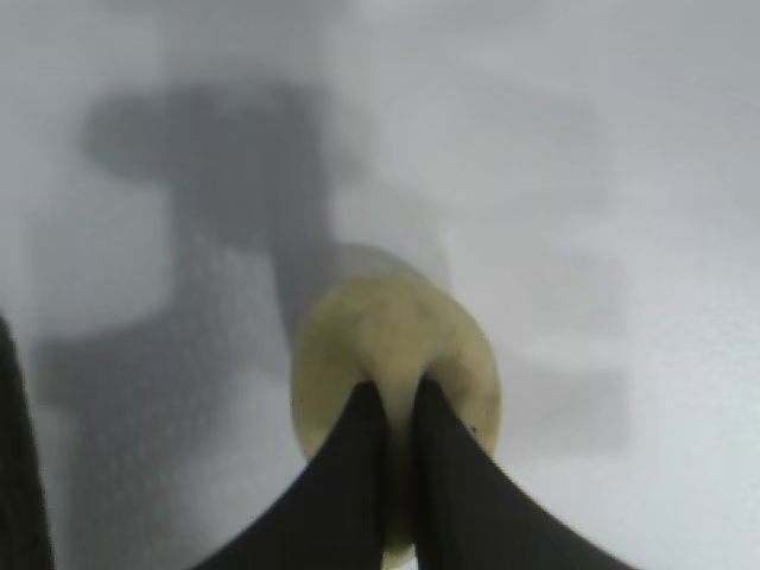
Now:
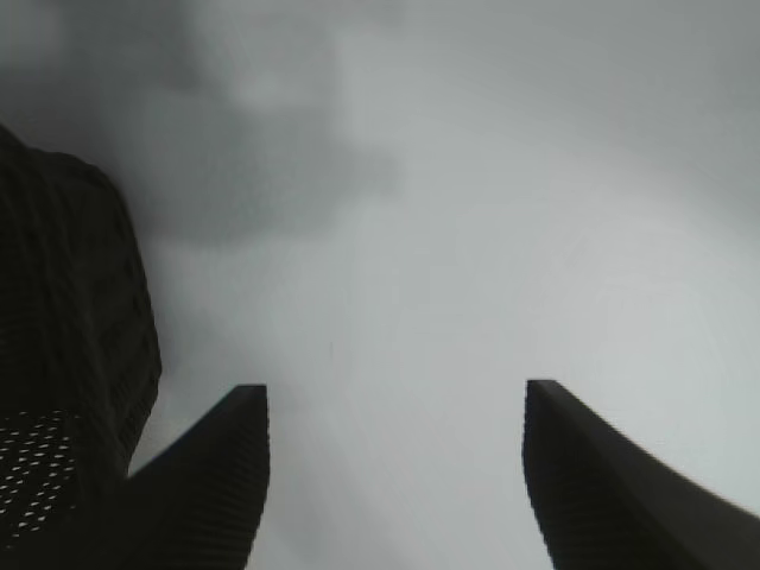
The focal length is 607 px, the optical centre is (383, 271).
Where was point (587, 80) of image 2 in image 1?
[711, 136]
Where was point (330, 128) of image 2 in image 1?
[318, 226]
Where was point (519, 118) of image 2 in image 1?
[606, 198]
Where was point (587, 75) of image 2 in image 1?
[710, 129]
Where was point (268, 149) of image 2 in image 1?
[230, 259]
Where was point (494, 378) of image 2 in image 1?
out of view
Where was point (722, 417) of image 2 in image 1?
out of view
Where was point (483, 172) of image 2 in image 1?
[556, 283]
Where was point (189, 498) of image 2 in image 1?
on the gripper
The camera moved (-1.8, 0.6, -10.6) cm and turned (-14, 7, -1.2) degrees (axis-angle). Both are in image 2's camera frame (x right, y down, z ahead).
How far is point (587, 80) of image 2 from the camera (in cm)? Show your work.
In image 1: (711, 136)
Lens distortion: small
Without the rotation = (711, 136) rotated by (14, -7, 1.2) degrees = (648, -12)
Shift in y = -12 - 80 = -92 px
Pixels from centre = -12 - 271 = -283 px
Depth = (focal length × move down - pixels from centre × move ahead) / shift = (607 × 0.6 - (-283) × (-10.6)) / (-92) = (364.2 - 2999.8) / (-92) = -2635.6 / (-92) = 28.6 cm
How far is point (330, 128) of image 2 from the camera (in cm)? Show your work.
In image 1: (318, 226)
Lens distortion: small
Without the rotation = (318, 226) rotated by (14, -7, 1.2) degrees = (239, 66)
Shift in x = 239 - 330 = -91 px
Pixels from centre = 239 - 383 = -144 px
Depth = (focal length × move right - pixels from centre × move ahead) / shift = (607 × (-1.8) - (-144) × (-10.6)) / (-91) = (-1092.6 - 1526.4) / (-91) = -2619 / (-91) = 28.8 cm
